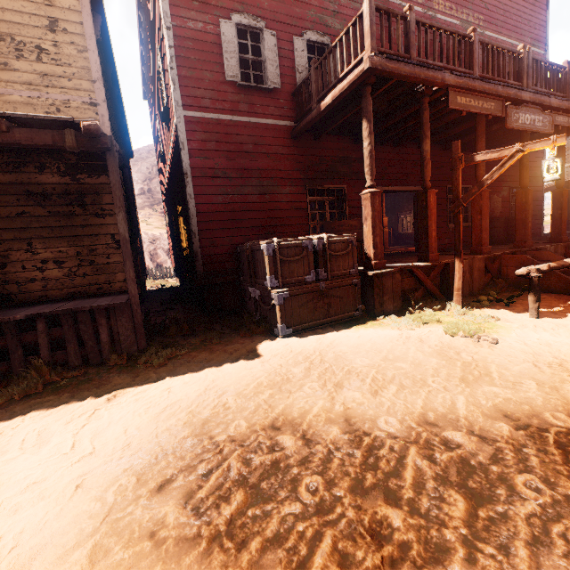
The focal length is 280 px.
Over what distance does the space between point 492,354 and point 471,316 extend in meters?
1.84

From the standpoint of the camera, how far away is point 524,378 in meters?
3.11

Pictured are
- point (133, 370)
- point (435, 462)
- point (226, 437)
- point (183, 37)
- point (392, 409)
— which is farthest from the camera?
point (183, 37)

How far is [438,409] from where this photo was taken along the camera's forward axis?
272 cm

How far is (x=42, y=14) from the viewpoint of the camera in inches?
217

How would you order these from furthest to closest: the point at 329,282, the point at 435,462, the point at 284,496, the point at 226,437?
the point at 329,282
the point at 226,437
the point at 435,462
the point at 284,496

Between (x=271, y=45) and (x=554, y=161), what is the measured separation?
6971 mm

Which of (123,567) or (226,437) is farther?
(226,437)

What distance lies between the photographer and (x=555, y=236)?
30.2 ft

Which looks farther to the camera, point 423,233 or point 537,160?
point 537,160

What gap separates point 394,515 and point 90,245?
6947 mm

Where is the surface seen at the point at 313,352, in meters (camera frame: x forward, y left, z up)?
(4.45, -0.45, -1.05)

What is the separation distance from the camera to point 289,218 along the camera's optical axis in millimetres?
8156

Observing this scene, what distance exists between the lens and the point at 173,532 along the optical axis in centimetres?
174

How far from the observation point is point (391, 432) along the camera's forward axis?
2469 mm

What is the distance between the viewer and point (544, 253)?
7645 millimetres

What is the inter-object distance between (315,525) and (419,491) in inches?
28.5

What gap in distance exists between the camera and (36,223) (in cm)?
573

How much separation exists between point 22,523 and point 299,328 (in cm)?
413

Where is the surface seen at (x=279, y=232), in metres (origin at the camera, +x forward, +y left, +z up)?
(8.04, 0.16, 1.47)

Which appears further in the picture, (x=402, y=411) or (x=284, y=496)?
(x=402, y=411)

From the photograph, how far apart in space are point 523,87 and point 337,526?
9591 millimetres

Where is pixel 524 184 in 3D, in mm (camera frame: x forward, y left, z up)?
(8172, -6857, 2873)
